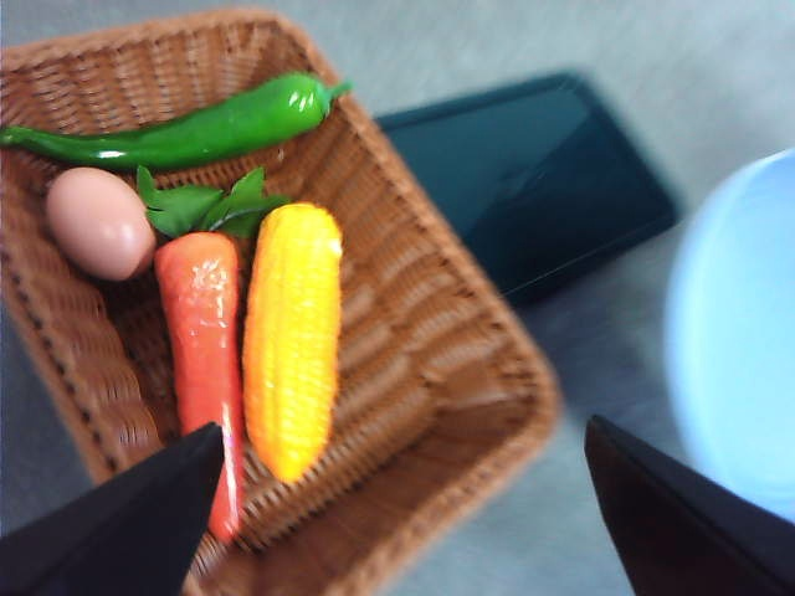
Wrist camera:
Grasp planning: width of the egg at (x=98, y=221), in inches? Return JSON.
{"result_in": 1.7}

dist the basket at (x=411, y=334) to the green pepper at (x=204, y=128), in inches? Return JSON.
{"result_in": 6.3}

